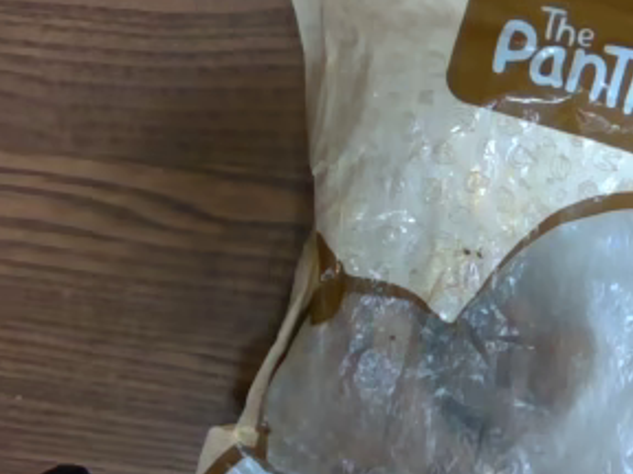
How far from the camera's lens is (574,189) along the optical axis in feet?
0.519

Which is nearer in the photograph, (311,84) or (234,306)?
(311,84)

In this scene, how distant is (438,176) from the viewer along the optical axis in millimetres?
160

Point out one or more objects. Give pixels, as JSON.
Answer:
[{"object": "brown-and-clear snack pouch", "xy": [552, 367]}]

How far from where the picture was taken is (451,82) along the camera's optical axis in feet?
0.516

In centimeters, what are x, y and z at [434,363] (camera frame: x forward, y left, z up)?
(17.0, -2.9, -3.1)

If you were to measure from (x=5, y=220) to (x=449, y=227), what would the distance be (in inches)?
5.27

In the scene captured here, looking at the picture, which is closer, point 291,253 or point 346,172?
point 346,172

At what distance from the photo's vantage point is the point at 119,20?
0.201 metres

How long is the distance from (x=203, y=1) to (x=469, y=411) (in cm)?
12.5

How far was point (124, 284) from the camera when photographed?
0.222 m

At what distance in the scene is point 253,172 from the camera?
0.671 ft

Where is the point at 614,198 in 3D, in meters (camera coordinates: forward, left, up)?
(0.158, -0.069, 0.009)

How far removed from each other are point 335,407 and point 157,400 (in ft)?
0.238

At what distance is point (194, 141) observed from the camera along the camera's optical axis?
0.206 meters

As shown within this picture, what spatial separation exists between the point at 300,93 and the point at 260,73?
1.2 centimetres

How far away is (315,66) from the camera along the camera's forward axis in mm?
180

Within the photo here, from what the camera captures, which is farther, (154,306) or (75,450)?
(75,450)
